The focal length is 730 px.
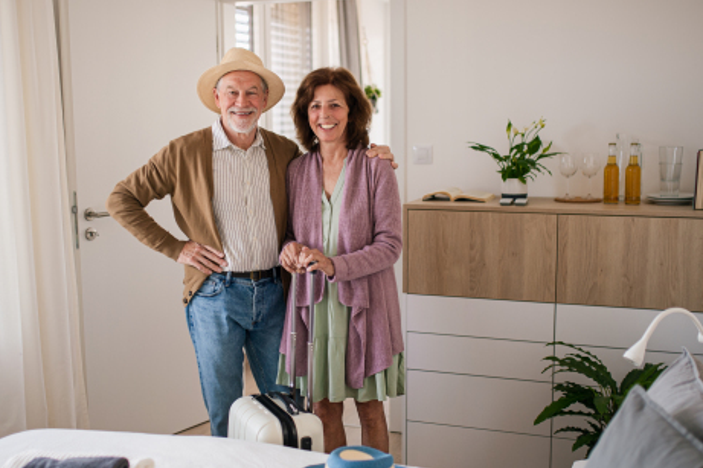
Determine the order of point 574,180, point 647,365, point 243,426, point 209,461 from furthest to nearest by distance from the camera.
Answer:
point 574,180, point 647,365, point 243,426, point 209,461

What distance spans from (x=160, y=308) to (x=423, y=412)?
1.28 m

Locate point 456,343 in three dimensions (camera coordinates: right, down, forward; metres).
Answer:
(0.42, 0.44, 2.94)

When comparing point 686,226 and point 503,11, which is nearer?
point 686,226

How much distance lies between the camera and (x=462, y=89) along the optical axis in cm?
318

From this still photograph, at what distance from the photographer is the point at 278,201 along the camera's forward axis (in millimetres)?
2458

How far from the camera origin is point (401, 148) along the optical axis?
130 inches

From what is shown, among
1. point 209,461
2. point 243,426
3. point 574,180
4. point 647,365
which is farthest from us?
point 574,180

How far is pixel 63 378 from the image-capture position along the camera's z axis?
272 cm

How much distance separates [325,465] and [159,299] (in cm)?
189

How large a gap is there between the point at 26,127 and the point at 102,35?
0.62 meters

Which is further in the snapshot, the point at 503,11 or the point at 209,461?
the point at 503,11

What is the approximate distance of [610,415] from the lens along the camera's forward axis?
2404 millimetres

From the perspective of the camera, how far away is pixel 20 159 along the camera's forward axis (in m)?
2.55

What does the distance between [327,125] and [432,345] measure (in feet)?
3.49

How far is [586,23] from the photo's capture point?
299cm

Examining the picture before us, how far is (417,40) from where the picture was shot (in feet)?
10.6

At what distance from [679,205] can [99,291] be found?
2351 millimetres

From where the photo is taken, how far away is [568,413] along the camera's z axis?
258 centimetres

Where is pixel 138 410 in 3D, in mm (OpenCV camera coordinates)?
(-962, 797, 3272)

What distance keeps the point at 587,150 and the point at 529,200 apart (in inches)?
12.3

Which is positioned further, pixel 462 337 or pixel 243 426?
pixel 462 337

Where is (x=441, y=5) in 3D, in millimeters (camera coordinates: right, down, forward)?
(387, -984, 3174)
